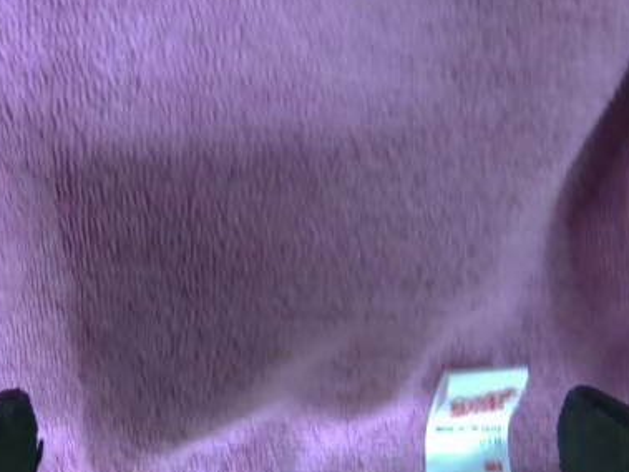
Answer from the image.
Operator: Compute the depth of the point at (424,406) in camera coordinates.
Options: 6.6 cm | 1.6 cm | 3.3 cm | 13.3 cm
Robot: 13.3 cm
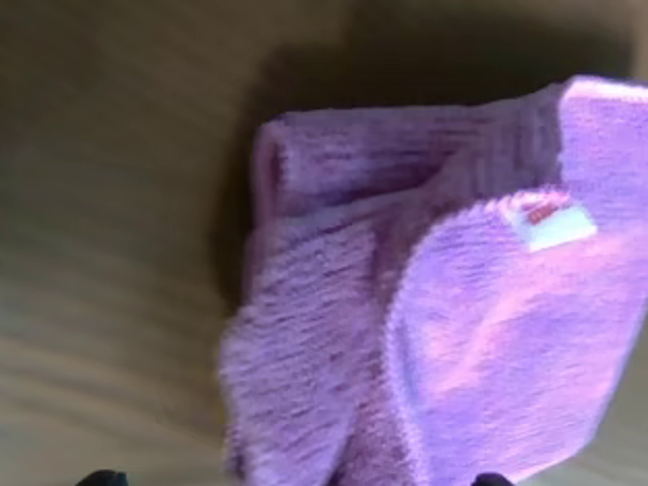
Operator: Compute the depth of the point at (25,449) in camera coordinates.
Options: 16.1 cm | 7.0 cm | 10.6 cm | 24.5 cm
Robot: 16.1 cm
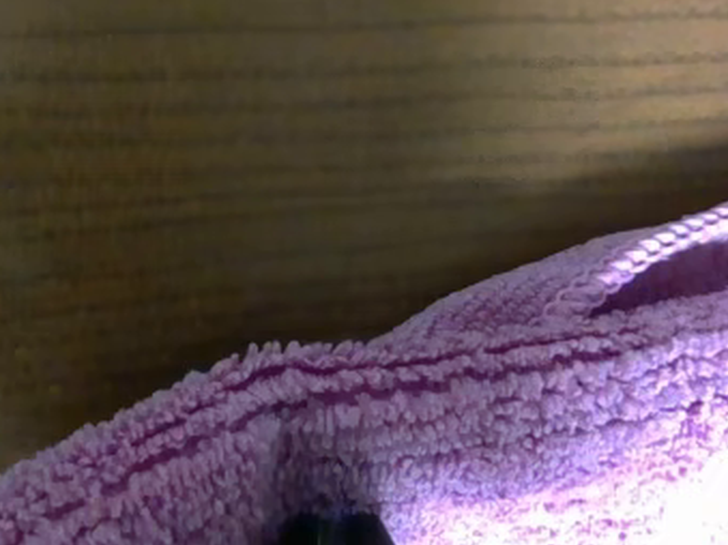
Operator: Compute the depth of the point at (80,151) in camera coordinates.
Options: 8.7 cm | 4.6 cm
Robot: 8.7 cm
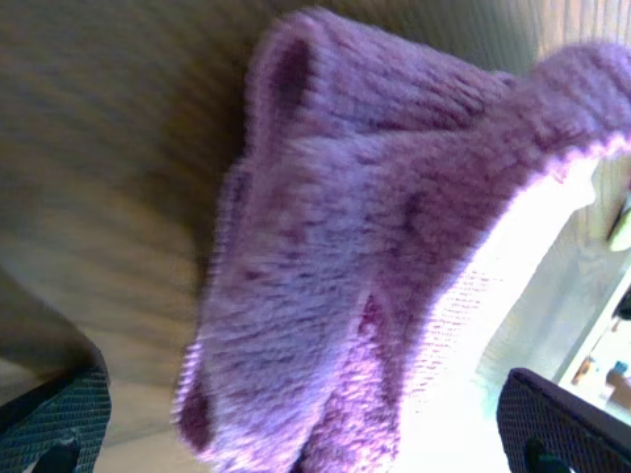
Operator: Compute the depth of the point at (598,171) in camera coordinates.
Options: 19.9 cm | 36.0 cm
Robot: 36.0 cm
